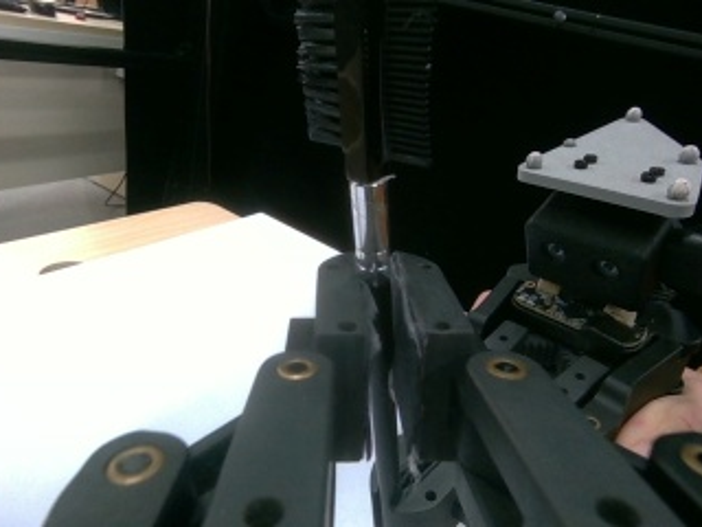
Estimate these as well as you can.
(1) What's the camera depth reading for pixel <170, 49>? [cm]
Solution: 123.9 centimeters
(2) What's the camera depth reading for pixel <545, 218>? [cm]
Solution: 16.9 centimeters
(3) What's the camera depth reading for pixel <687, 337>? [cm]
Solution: 16.9 centimeters
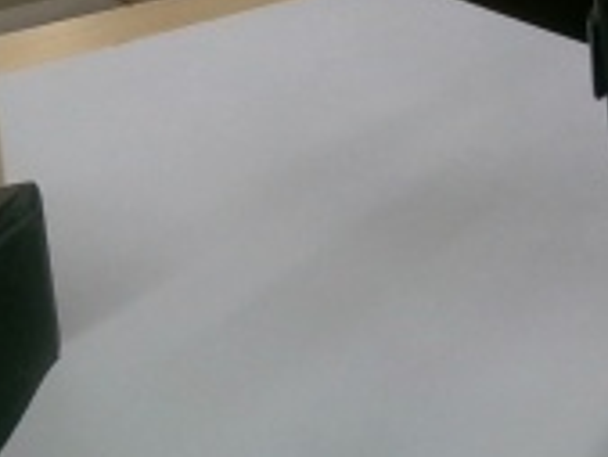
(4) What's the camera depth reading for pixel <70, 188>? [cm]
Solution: 36.6 centimeters
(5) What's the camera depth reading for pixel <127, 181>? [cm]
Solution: 37.5 centimeters
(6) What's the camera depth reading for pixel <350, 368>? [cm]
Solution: 28.7 centimeters
